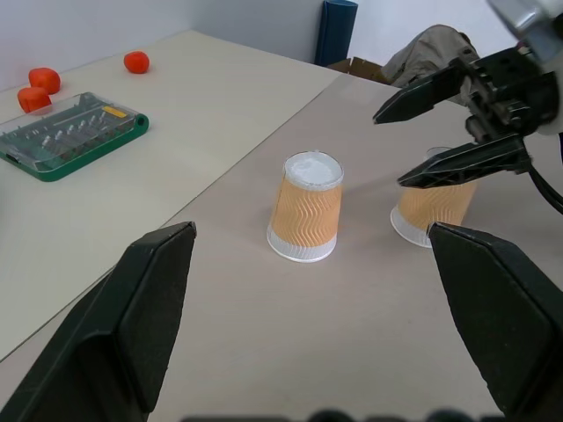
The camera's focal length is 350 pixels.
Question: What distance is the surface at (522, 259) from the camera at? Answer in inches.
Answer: 2.7 in

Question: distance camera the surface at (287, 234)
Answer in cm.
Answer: 31.6 cm

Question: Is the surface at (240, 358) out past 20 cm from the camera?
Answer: Yes

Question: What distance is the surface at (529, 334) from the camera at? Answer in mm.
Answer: 62 mm

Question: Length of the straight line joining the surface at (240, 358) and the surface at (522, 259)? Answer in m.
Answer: 0.220 m

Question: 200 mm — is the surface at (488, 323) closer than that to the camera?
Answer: Yes

